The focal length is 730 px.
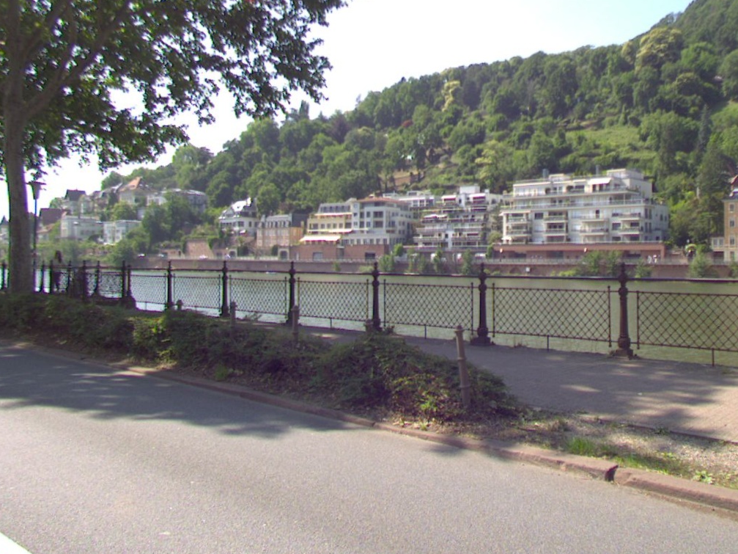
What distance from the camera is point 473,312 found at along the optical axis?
39.0ft

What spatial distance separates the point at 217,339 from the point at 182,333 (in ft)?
2.85

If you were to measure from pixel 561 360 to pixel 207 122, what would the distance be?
18194mm

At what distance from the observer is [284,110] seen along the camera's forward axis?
77.4ft

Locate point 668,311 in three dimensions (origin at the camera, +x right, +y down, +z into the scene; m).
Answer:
(3.96, 0.44, 9.40)

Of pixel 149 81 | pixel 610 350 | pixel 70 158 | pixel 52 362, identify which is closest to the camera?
pixel 610 350

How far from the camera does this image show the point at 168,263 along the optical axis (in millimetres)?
18820

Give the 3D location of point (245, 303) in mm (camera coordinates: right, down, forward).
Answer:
(-2694, 562, 16585)

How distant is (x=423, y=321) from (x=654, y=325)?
14.1 ft

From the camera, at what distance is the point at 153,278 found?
64.3ft

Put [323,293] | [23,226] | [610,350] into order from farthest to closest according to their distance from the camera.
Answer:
[23,226] > [323,293] > [610,350]

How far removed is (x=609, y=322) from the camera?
10.2m

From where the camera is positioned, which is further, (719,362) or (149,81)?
(149,81)

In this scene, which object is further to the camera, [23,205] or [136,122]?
[136,122]

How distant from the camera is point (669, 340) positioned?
9.49 m

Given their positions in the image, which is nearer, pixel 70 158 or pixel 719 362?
pixel 719 362

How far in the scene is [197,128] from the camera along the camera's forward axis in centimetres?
2540

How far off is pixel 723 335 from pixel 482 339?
381 centimetres

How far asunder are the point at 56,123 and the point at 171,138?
200 inches

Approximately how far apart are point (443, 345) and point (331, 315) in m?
3.23

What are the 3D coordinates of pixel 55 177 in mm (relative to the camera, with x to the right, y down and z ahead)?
(-17481, -5437, 42462)

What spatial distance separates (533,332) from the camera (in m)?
11.0

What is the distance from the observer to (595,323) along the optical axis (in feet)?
33.5
